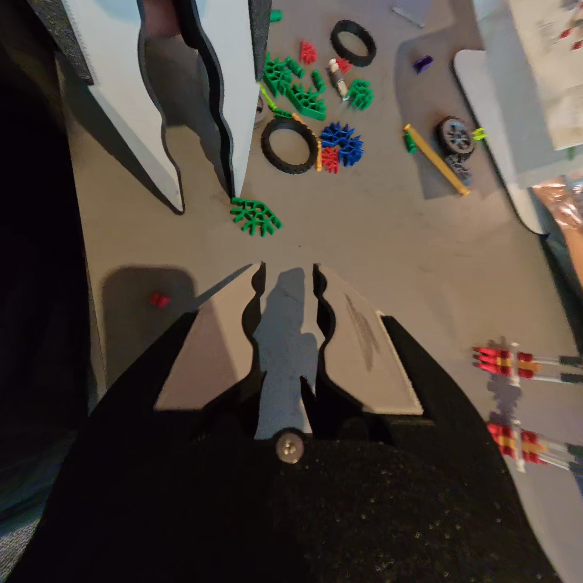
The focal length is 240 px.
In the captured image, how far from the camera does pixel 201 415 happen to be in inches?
2.43

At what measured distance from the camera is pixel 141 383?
0.068m

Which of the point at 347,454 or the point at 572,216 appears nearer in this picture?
the point at 347,454

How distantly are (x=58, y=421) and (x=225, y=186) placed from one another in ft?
0.710

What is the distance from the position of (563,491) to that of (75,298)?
43.2 centimetres

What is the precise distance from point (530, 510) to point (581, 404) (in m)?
0.113

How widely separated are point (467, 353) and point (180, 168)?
26.0 cm

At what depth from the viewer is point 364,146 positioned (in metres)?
0.214

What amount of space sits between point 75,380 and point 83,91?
0.207m

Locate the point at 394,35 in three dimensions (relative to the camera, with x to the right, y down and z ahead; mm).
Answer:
(108, -266, 255)

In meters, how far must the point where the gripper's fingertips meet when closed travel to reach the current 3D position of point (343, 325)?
0.071

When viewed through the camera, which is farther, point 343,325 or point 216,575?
point 343,325

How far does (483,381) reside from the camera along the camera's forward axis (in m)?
0.200

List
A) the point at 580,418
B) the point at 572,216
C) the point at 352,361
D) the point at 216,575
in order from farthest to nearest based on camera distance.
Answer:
the point at 572,216 > the point at 580,418 > the point at 352,361 > the point at 216,575

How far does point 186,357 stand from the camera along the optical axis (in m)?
0.076

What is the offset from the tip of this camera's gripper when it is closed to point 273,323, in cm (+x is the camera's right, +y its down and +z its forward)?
(-1.3, 3.6, 1.0)

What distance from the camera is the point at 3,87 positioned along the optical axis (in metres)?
0.160

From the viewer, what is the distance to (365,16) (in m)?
0.248

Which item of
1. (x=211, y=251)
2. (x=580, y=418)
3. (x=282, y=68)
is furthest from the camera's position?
(x=580, y=418)

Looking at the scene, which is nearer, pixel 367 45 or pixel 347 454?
pixel 347 454

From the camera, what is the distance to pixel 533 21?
0.149 meters

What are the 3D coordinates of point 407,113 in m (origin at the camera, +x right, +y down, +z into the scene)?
(0.113, -0.173, 0.238)

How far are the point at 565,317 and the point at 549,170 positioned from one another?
0.147 m

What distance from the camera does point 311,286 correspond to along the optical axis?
0.175 meters

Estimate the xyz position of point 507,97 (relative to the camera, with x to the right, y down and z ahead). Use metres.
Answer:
(0.187, -0.168, 0.212)

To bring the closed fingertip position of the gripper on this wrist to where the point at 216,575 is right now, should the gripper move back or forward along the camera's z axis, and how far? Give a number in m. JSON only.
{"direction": "back", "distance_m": 0.116}

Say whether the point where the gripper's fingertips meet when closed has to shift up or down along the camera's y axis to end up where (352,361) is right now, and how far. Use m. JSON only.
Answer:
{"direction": "down", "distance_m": 0.037}
